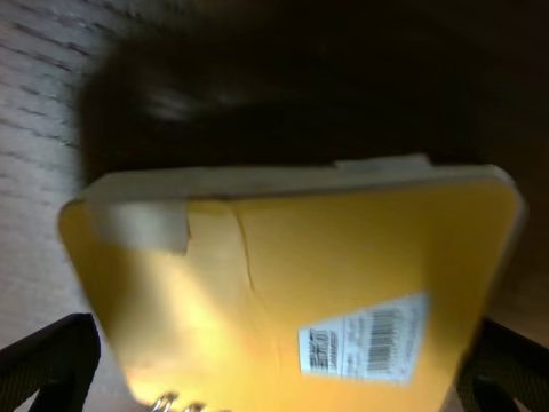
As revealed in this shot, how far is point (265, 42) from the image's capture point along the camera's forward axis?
6.1 centimetres

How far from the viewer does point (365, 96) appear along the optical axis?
0.07 meters

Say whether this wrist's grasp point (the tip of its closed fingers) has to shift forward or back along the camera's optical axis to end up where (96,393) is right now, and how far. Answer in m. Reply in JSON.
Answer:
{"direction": "forward", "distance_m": 0.029}

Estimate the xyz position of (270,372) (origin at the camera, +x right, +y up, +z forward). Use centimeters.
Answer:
(-0.1, -3.6, 8.1)

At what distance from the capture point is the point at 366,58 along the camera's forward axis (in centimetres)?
6.2

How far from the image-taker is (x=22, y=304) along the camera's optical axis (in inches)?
3.86

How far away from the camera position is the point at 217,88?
0.07m

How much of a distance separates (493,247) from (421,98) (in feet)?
0.09

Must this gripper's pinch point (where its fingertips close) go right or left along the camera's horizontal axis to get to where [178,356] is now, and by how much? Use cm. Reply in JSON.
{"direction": "left", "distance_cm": 1.9}

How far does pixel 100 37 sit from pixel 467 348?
9.2 cm

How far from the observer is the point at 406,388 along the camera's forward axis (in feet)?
0.27

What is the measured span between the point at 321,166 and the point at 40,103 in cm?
5.3

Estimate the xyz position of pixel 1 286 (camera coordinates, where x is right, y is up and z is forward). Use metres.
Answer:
(-0.070, -0.021, 0.094)

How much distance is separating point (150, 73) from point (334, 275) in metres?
0.05

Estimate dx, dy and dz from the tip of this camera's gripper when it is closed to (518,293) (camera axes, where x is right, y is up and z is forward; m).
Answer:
(0.064, 0.012, 0.001)

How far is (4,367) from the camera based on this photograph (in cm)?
6.5

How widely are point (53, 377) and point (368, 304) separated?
68 millimetres

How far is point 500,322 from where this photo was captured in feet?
0.34

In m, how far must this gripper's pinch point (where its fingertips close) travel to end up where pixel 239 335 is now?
0.02

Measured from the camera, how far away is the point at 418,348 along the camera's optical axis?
76 millimetres

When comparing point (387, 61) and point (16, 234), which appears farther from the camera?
point (16, 234)

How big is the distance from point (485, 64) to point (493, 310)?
0.222 feet

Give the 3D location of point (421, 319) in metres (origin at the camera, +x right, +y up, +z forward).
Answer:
(0.028, -0.022, 0.071)

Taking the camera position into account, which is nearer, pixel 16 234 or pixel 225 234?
pixel 225 234

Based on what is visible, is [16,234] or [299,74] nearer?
[299,74]
